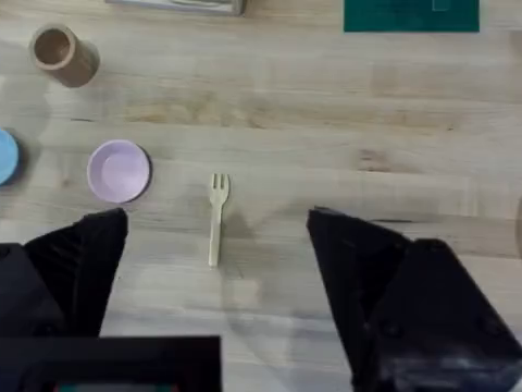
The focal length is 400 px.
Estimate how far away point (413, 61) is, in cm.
48.7
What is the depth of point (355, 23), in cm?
49.8
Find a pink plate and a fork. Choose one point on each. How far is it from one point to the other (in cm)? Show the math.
Pink plate: at (119, 162), depth ≈ 50.2 cm
Fork: at (221, 179), depth ≈ 49.3 cm
Difference across the image ≈ 13.1 cm
Depth difference = 50.2 - 49.3 = 0.9 cm
Distance = sqrt(difference across the image^2 + depth difference^2) = sqrt(13.1^2 + 0.9^2) = 13.1 cm
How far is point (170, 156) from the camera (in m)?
0.502
